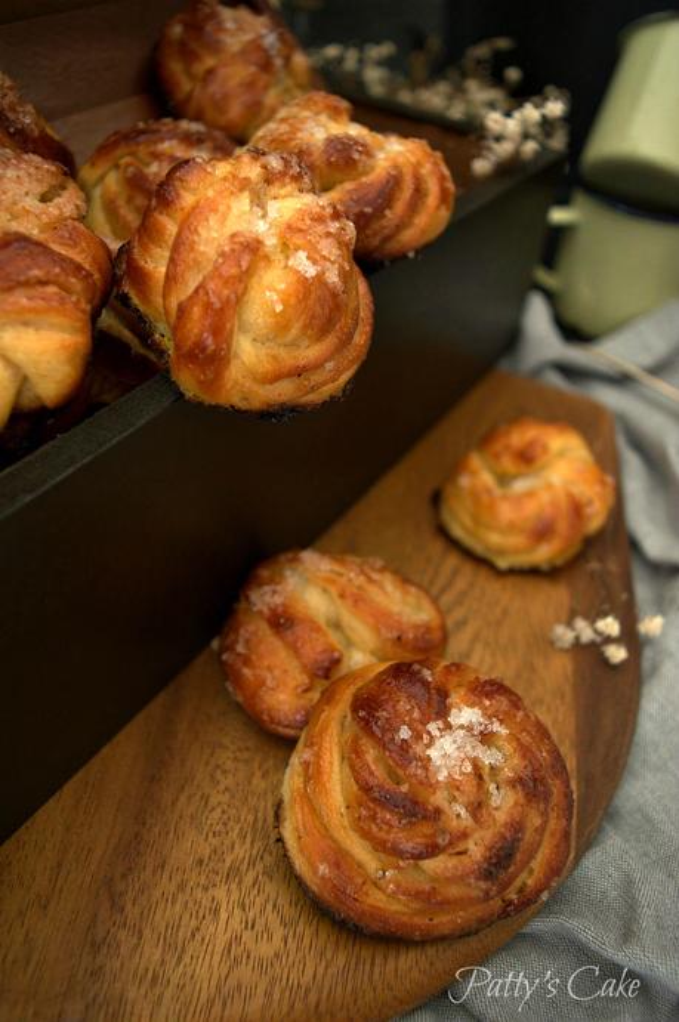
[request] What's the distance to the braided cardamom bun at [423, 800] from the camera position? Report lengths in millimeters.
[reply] Looks like 384 mm.
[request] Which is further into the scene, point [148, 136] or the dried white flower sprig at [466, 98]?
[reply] That's the dried white flower sprig at [466, 98].
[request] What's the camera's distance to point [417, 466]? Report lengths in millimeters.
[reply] 563 mm or so.
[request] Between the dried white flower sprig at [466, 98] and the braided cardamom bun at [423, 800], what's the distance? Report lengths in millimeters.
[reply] It's about 397 mm.
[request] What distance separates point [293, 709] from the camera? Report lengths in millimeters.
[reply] Looks like 432 mm.
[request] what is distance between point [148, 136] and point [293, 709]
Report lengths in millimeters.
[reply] 193 mm or so.
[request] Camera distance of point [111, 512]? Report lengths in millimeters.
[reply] I'd estimate 395 mm.
